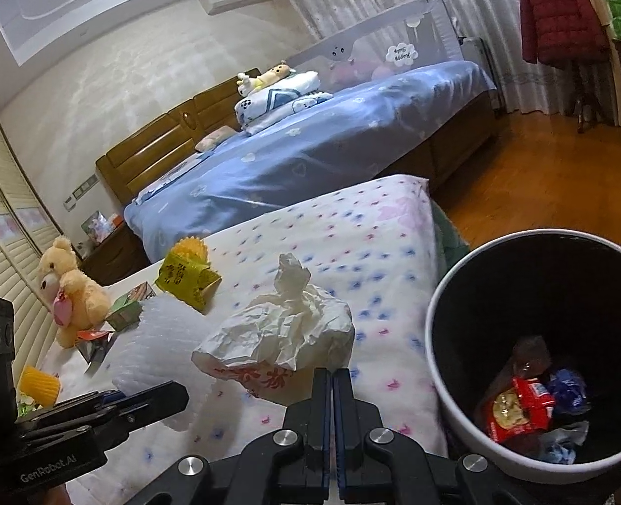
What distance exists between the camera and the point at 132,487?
0.159 metres

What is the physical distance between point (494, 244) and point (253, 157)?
0.665 m

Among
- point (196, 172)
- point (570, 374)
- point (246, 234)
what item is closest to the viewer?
point (570, 374)

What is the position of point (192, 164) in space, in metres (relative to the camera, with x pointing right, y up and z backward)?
(-0.904, 0.692, -2.166)

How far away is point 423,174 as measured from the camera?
3.639ft

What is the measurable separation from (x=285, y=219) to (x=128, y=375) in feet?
0.982

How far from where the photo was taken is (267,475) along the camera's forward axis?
57 mm

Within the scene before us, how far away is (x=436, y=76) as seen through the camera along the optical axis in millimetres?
1136

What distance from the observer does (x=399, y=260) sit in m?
0.239

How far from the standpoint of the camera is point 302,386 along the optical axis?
12.6 cm

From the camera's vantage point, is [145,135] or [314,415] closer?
[314,415]

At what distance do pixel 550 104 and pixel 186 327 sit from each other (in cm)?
264.4

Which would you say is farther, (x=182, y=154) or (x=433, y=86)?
(x=182, y=154)

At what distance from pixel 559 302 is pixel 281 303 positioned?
0.260 m

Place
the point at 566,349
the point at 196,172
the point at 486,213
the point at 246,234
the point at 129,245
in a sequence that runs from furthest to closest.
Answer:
the point at 129,245, the point at 196,172, the point at 486,213, the point at 246,234, the point at 566,349

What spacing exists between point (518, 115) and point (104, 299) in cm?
264.8

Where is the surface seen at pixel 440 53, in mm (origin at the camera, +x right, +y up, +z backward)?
(747, 1246, -1455)

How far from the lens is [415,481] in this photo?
0.052 metres

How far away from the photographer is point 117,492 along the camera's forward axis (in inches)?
6.23

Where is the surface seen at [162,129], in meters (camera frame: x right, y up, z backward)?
(-1.297, 1.123, -2.333)

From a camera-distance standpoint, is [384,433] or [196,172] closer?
[384,433]

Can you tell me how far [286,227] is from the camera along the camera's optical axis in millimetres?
392

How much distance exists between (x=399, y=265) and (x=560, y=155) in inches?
63.45
